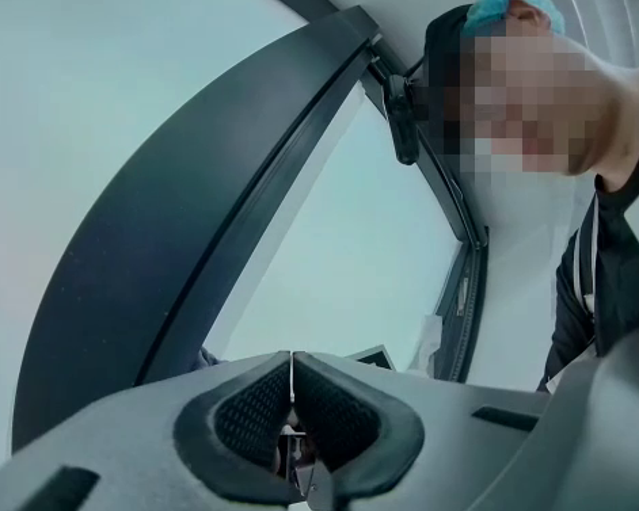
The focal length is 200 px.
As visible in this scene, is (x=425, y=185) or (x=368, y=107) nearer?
(x=368, y=107)

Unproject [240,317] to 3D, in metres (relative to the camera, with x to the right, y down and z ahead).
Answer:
(-0.140, 0.114, 0.343)

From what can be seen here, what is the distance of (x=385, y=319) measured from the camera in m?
0.57

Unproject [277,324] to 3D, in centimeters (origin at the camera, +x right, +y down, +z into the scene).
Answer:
(-8.1, 13.8, 38.8)

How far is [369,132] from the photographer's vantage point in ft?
1.61

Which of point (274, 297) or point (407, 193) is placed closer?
point (274, 297)

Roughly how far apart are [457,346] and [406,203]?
0.51 m

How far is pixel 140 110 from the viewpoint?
0.22 meters

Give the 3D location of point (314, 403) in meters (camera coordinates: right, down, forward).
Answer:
(-0.001, 0.070, 0.085)

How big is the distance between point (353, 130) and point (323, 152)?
0.12 m

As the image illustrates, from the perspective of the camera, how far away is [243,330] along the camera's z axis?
1.141ft

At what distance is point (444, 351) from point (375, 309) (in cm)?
36.6

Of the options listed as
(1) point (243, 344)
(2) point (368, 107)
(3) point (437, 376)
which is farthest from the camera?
(3) point (437, 376)

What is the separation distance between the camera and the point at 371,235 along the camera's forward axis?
0.52m

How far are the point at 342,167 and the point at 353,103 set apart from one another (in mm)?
182

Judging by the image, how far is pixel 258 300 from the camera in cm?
36.1

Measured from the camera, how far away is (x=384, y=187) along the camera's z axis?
531mm

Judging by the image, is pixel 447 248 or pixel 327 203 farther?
pixel 447 248

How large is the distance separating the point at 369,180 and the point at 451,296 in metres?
0.54

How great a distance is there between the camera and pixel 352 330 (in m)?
0.50

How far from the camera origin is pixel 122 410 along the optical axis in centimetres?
3.7

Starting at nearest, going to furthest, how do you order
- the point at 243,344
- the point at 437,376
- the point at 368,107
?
the point at 243,344, the point at 368,107, the point at 437,376

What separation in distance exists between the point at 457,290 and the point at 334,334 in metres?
0.55
